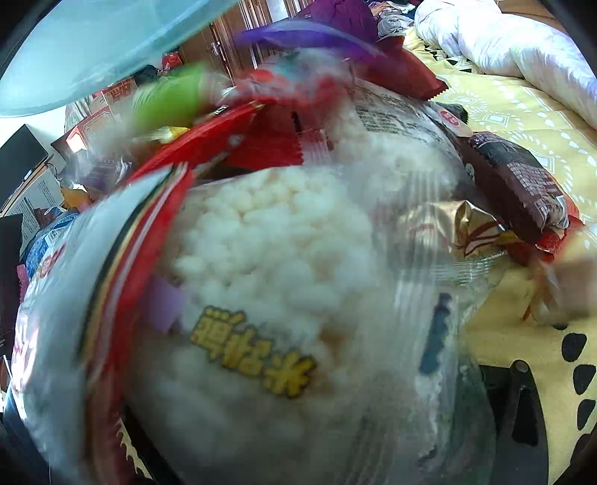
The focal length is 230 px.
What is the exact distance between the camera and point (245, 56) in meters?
1.475

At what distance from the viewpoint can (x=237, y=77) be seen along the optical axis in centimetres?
167.2

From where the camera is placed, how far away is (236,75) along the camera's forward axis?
5.456 feet

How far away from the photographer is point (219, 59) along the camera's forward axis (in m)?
1.693
